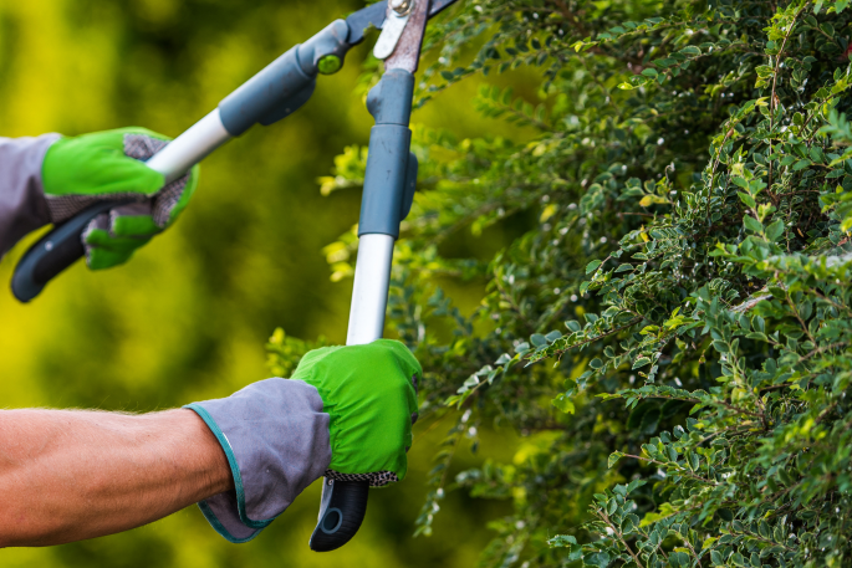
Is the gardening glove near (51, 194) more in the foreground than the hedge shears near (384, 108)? No
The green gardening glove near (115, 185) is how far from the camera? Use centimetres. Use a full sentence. The camera sees the green gardening glove near (115, 185) at a depth of 154.7cm.
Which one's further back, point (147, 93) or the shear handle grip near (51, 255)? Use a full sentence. Checking point (147, 93) against the shear handle grip near (51, 255), the farther from the camera turns out to be point (147, 93).
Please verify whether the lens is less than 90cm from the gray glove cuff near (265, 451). No
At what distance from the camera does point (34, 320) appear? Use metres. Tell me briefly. The distance between the lens and point (34, 320) is 2.123m.
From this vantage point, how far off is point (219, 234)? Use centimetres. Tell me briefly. The camera sees point (219, 234) at a depth of 203.5cm.
